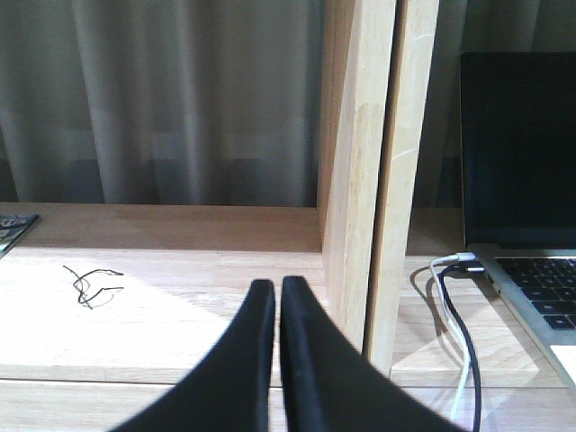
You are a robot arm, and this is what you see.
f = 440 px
[request] point (39, 172) or point (183, 223) nearer to camera
Return JSON.
[reply] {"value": "point (183, 223)"}
[request] Which sits further from the lens, point (109, 416) or point (181, 31)? Return JSON.
[reply] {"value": "point (181, 31)"}
[request] What's the z-distance of point (554, 301) from the camera? Report lengths in metres. No need to be exact. Return JSON.
[reply] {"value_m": 0.39}
[request] Say the depth of point (532, 77). Report lengths in metres. No need to be exact. Return JSON.
[reply] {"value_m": 0.50}
[request] What depth would a depth sensor at the camera report for point (235, 137)? Report lengths in metres. No need to be exact. Return JSON.
[reply] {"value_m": 0.65}
[request] Please estimate how far point (183, 223) lies from point (532, 77). Report lengths in metres. No need to be exact. Return JSON.
[reply] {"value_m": 0.43}
